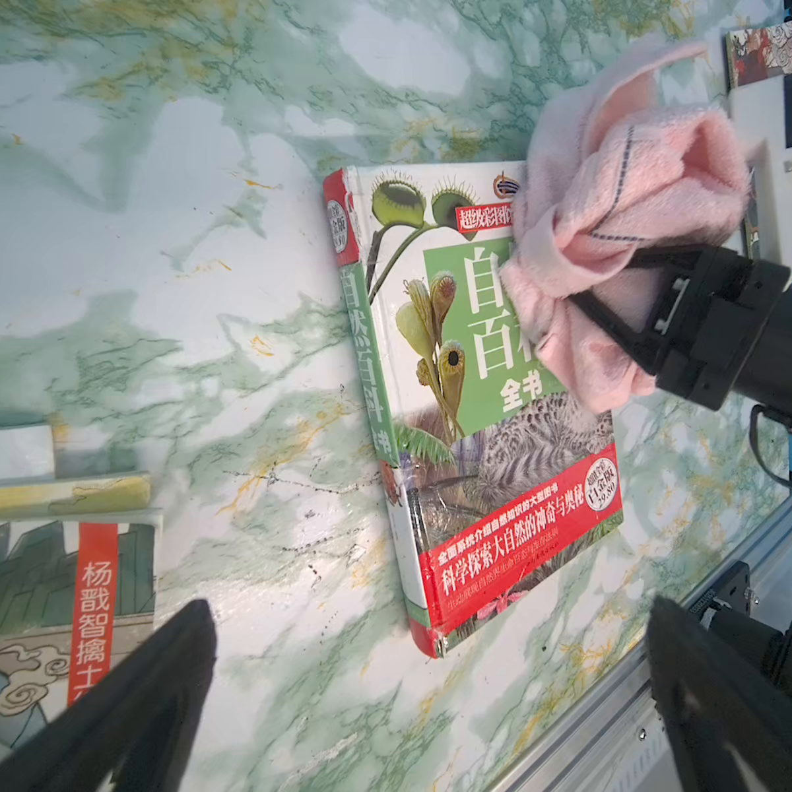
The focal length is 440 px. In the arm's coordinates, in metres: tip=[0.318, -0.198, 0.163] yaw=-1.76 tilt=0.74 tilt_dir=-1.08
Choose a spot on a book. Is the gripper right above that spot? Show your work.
Book: pixel (495, 455)
Going straight down, the gripper lands at: (248, 477)
Gap right in the image ~ 0.138 m
Gap up in the image ~ -0.002 m
Image right, in the arm's axes = (cos(yaw), sin(yaw)) = (cos(-1.76), sin(-1.76)) = (-0.188, -0.982)
Image up, in the arm's axes = (-sin(yaw), cos(yaw)) = (0.982, -0.188)
Move = gap right * image right + gap up * image up = 0.138 * (-0.188, -0.982) + (-0.002) * (0.982, -0.188) = (-0.028, -0.135) m
Target = tip + move = (0.318, -0.198) + (-0.028, -0.135) = (0.290, -0.333) m
Length of the move = sqrt((-0.028)**2 + (-0.135)**2) = 0.138 m
Lined up (within 0.02 m)? 0.138 >= 0.02, so no
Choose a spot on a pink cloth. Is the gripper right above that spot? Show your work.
Pink cloth: pixel (635, 177)
Going straight down, the gripper lands at: (248, 477)
Gap right in the image ~ 0.155 m
Gap up in the image ~ 0.135 m
Image right, in the arm's axes = (cos(yaw), sin(yaw)) = (cos(-1.76), sin(-1.76)) = (-0.188, -0.982)
Image up, in the arm's axes = (-sin(yaw), cos(yaw)) = (0.982, -0.188)
Move = gap right * image right + gap up * image up = 0.155 * (-0.188, -0.982) + 0.135 * (0.982, -0.188) = (0.103, -0.178) m
Target = tip + move = (0.318, -0.198) + (0.103, -0.178) = (0.421, -0.376) m
Length of the move = sqrt(0.103**2 + (-0.178)**2) = 0.206 m
Lined up (within 0.02 m)? 0.206 >= 0.02, so no
